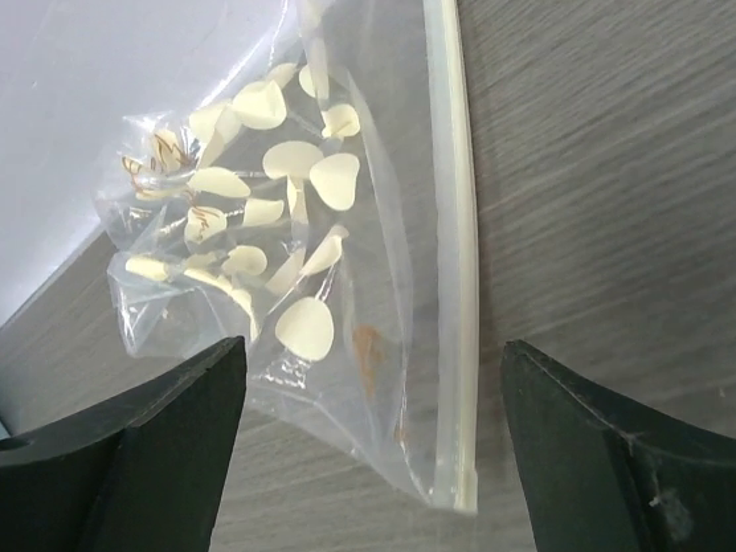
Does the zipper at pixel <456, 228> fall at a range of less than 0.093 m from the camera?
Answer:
no
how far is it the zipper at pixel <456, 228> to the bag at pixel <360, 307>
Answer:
~0.068 m
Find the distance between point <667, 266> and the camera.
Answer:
Approximately 0.151 m.
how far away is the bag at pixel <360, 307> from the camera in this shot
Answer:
That's 0.228 m.
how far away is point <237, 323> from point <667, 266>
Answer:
Best guess: 0.194 m.
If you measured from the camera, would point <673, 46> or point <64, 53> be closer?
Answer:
Point <673, 46>, it seems.
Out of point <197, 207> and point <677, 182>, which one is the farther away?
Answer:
Point <197, 207> is the farther one.
